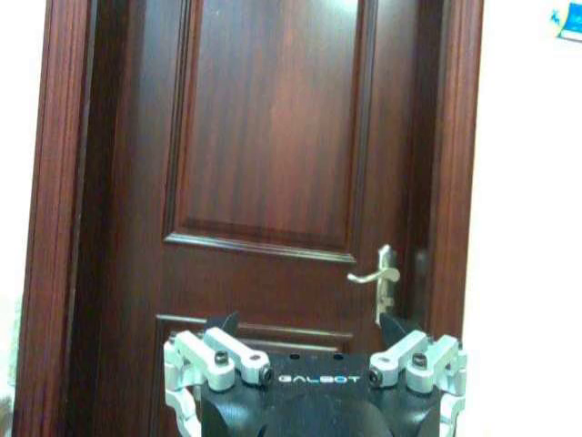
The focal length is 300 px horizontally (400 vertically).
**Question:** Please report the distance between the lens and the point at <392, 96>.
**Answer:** 705 mm

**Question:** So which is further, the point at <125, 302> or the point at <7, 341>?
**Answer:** the point at <125, 302>

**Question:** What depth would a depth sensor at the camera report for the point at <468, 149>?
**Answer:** 594 mm

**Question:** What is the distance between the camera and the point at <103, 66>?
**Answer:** 581 mm

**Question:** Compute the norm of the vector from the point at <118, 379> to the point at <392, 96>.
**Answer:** 785 mm

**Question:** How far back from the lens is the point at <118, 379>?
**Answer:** 638 mm

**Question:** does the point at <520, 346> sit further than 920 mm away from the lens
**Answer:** no

